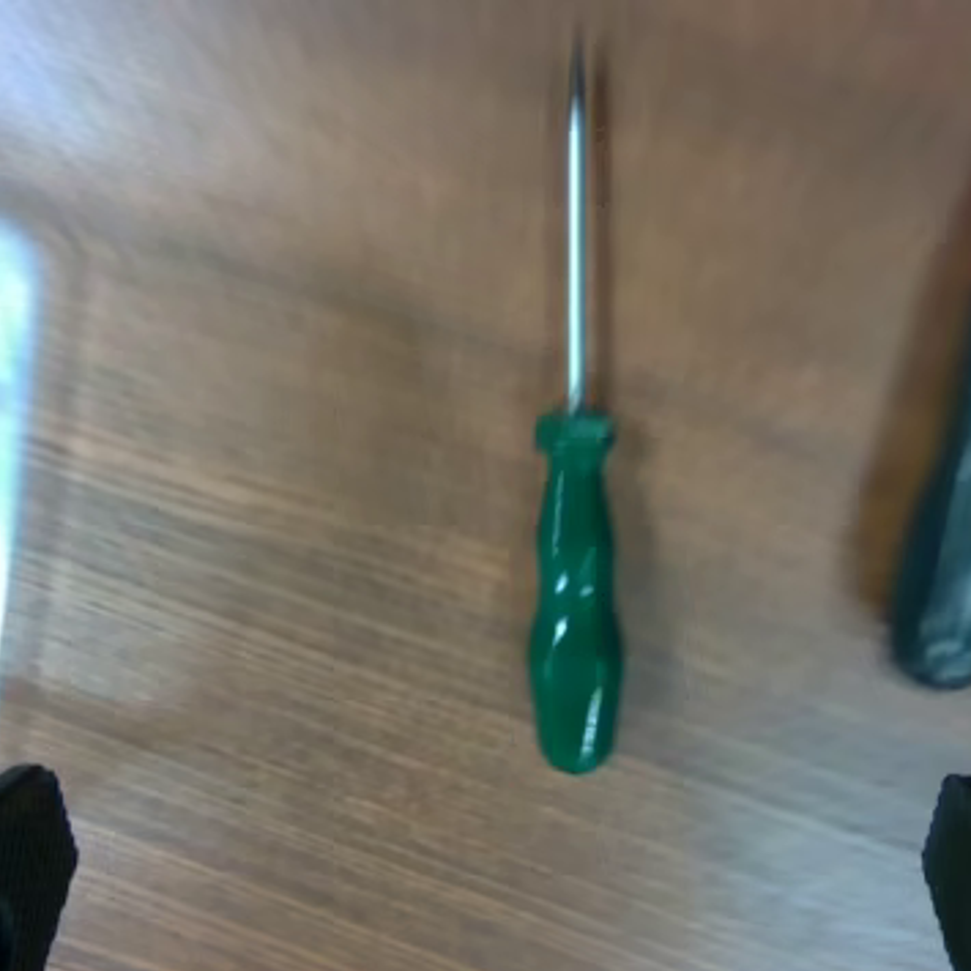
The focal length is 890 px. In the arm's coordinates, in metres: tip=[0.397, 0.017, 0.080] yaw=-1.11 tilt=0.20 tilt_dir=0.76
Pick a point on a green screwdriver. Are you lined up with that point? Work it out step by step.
Green screwdriver: at (573, 652)
Spot straight below the gripper: (527, 574)
Offset right in the image ≈ 0.010 m
Offset up in the image ≈ -0.014 m
Image right, in the arm's axes = (cos(yaw), sin(yaw)) = (cos(-1.11), sin(-1.11)) = (0.445, -0.896)
Image up, in the arm's axes = (-sin(yaw), cos(yaw)) = (0.896, 0.445)
Move = offset right * image right + offset up * image up = 0.010 * (0.445, -0.896) + (-0.014) * (0.896, 0.445) = (-0.008, -0.015) m
Target = tip + move = (0.397, 0.017) + (-0.008, -0.015) = (0.389, 0.002) m
Length of the move = sqrt((-0.008)^2 + (-0.015)^2) = 0.017 m
Lined up (within 0.02 m)? 0.017 < 0.02, so yes
